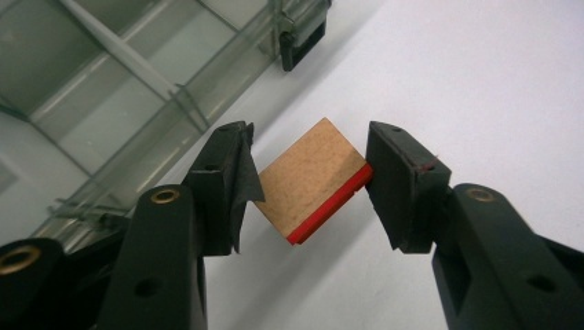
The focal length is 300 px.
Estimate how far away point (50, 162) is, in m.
0.13
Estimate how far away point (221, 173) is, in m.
0.07
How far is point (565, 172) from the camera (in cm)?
14.0
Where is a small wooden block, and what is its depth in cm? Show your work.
Location: (313, 173)
Opposite edges: (269, 219), (352, 144)
Span in pixels = √((352 - 269)² + (219 - 144)²) = 112 px
True span ≈ 3.2 cm
Depth = focal length × true span / span in pixels = 300 × 3.2 / 112 = 8.6 cm
